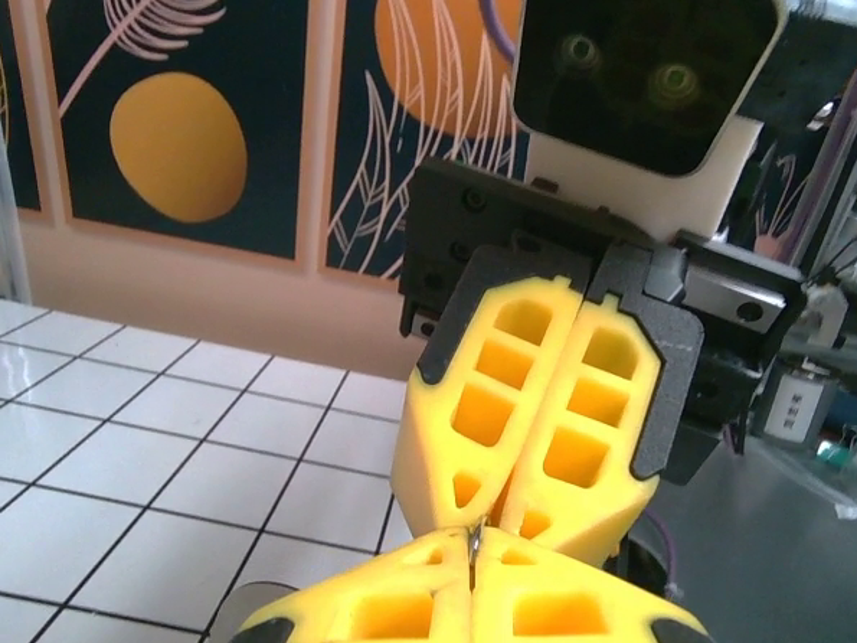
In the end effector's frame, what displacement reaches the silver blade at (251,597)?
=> 157 millimeters left, then 281 millimeters down, then 226 millimeters forward
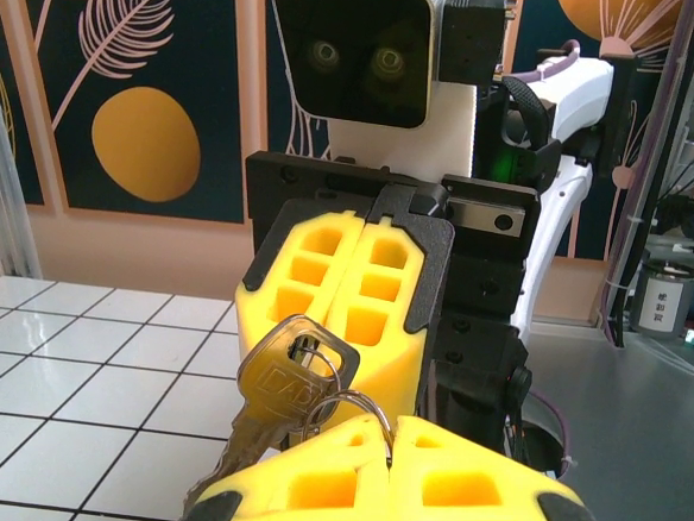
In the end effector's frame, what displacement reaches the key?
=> 22 millimeters left, then 4 millimeters up, then 15 millimeters forward
